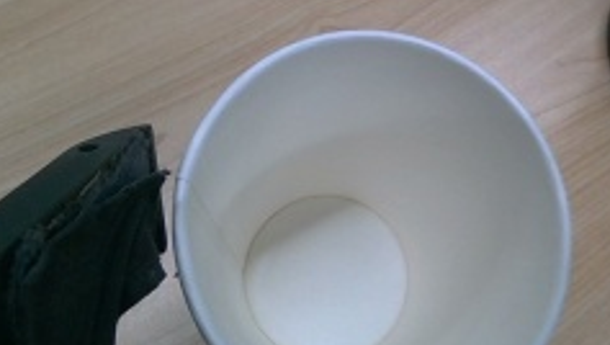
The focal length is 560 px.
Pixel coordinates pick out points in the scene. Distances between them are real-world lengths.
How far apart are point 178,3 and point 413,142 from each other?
12.4 cm

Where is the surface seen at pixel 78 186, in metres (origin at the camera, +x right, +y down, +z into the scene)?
(-0.029, 0.002, 0.075)

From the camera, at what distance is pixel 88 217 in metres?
0.07

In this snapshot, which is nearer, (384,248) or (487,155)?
(487,155)

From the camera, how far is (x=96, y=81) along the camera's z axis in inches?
8.02

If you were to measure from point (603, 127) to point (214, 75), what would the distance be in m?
0.15

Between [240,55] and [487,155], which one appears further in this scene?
[240,55]

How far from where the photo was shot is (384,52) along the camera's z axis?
107 mm

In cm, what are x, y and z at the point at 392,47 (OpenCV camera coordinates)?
(1.7, -2.4, 10.5)

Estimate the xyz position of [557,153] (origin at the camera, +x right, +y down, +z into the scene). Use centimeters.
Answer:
(9.9, -0.7, 20.9)

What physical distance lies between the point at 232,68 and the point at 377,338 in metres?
0.11

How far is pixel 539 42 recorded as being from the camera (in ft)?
0.74

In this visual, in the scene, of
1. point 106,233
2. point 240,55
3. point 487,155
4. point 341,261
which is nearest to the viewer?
point 106,233

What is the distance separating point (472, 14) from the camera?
0.23 meters

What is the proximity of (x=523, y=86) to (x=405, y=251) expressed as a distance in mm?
90

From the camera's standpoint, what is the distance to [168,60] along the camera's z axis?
0.684ft

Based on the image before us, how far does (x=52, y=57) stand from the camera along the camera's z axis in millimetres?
205

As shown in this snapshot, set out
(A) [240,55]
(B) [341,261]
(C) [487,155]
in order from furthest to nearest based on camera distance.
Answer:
(A) [240,55]
(B) [341,261]
(C) [487,155]

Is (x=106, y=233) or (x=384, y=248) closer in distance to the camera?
(x=106, y=233)

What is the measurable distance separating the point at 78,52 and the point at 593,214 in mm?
199

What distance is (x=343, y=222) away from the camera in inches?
7.46

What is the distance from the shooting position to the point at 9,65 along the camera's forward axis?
0.666ft

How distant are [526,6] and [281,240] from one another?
14.6 centimetres
